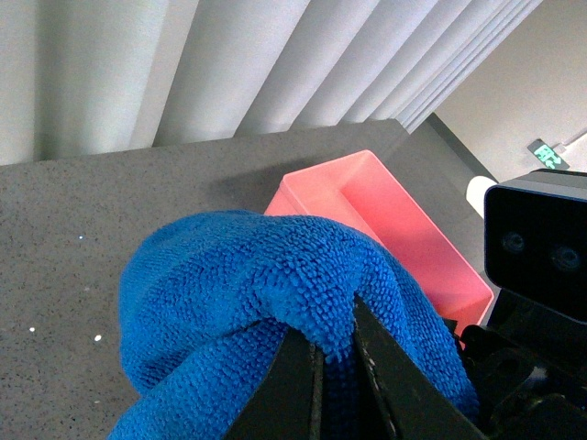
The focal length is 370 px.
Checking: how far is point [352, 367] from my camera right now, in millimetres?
76 mm

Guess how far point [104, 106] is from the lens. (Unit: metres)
0.446 m

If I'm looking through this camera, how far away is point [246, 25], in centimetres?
46.7 cm

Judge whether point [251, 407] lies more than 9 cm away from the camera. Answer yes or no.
no

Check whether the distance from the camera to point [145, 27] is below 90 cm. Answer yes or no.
yes

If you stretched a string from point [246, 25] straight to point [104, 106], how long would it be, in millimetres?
206 mm

